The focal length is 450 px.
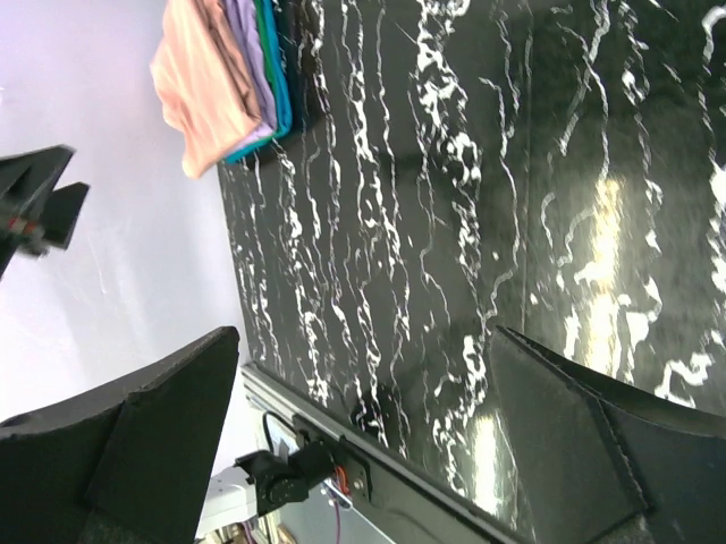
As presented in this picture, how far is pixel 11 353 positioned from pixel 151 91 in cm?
46.6

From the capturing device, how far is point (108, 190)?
0.714m

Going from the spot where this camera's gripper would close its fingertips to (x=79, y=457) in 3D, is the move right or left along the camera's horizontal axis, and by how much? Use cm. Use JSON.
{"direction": "left", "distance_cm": 4.3}

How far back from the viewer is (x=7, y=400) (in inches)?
26.68

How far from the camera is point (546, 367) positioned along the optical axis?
10.5 cm

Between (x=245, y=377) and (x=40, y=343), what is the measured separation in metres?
0.370

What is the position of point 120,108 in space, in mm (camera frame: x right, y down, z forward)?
(-396, -271, 705)

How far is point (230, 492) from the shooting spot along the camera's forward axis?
590 mm

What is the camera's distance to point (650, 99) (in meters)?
0.273

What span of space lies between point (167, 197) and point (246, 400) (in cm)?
45.8

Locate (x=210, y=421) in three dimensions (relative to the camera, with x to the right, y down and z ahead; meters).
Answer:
(-0.044, 0.040, 0.123)

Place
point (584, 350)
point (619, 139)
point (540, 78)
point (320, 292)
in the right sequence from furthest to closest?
point (320, 292) → point (584, 350) → point (540, 78) → point (619, 139)

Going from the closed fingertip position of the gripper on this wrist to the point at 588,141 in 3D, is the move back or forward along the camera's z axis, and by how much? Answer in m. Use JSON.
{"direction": "forward", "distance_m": 0.157}

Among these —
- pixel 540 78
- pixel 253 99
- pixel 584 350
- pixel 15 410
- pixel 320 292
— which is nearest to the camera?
pixel 540 78

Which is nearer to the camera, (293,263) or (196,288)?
(293,263)

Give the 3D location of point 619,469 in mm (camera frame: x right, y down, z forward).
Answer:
(43, 33, 74)

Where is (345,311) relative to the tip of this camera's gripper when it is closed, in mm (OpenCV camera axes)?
(-27, 26, 438)

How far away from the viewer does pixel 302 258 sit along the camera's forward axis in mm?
637

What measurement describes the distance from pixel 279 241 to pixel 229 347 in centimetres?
54.7

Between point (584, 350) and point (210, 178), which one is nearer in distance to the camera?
point (584, 350)

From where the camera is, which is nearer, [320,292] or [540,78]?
[540,78]

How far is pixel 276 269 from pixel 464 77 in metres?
0.434

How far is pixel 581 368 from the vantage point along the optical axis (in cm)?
10.4

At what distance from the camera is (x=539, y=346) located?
123mm

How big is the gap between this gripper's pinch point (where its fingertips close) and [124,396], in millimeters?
77

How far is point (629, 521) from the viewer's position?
7.2 cm

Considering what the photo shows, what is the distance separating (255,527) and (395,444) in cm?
73.3
